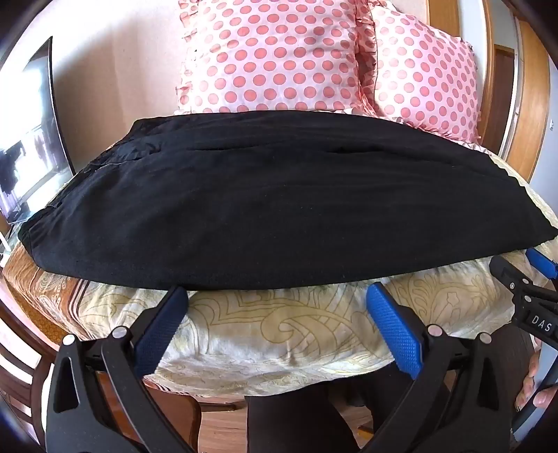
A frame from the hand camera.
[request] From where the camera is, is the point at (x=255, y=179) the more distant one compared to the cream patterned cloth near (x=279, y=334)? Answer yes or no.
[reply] Yes
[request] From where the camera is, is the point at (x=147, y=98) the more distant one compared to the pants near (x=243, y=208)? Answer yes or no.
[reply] Yes
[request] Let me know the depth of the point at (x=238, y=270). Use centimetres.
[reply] 12.2 cm
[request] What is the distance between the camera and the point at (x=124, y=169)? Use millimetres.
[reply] 242 mm
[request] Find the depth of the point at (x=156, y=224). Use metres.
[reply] 0.152 m
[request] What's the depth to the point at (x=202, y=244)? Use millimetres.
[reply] 139 mm
